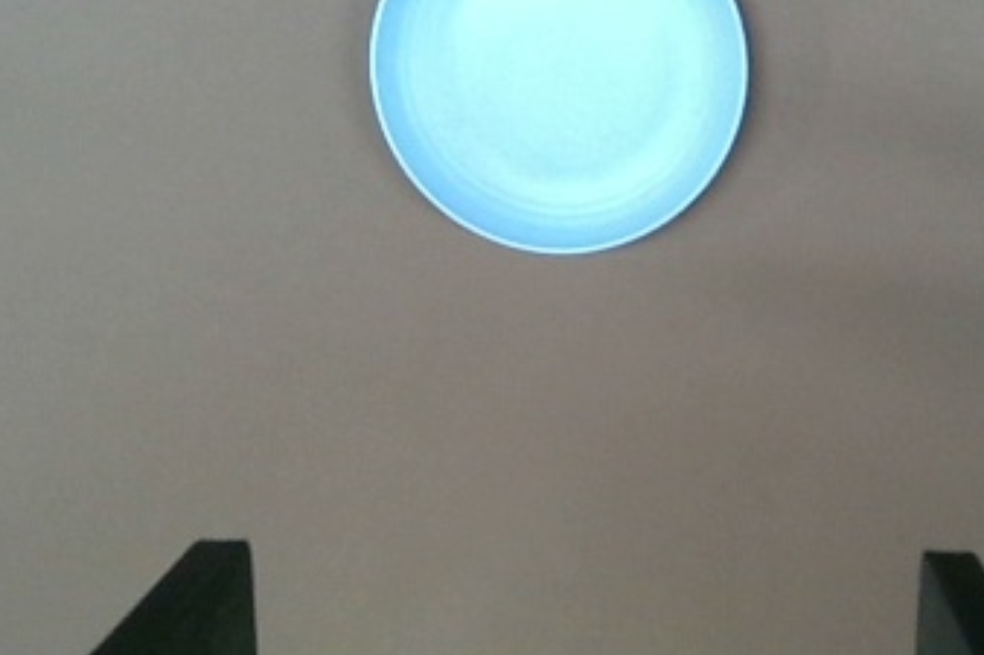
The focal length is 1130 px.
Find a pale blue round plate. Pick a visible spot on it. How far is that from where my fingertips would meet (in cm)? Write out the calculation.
Where the fingertips would meet: at (587, 616), depth ≈ 16.4 cm
Pale blue round plate: at (557, 62), depth ≈ 61.4 cm
Ahead = object depth − fingertip depth = 61.4 − 16.4 = 45.0 cm
Right of the fingertips ≈ -4.4 cm
Down from the fingertips ≈ -13.1 cm
Total distance = √(ahead² + right² + down²) = √(45.0² + (-4.4)² + (-13.1)²) = 47.1 cm
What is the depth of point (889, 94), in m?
0.615
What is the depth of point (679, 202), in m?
0.609
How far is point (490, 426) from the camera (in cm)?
66.8
